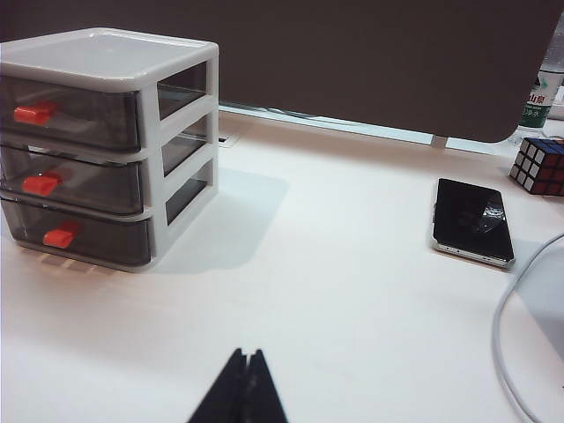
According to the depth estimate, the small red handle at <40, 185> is 28.1 centimeters from the camera.
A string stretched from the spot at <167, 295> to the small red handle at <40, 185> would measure 11.9 centimeters.
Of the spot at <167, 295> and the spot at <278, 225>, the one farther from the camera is the spot at <278, 225>.
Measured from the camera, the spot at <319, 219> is 42.4 centimeters away.
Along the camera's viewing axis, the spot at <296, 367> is 26.3 centimeters out.
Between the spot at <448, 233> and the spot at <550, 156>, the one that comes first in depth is the spot at <448, 233>.
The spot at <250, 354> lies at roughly 26.7 centimeters from the camera.
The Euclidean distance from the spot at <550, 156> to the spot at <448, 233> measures 20.6 centimeters.
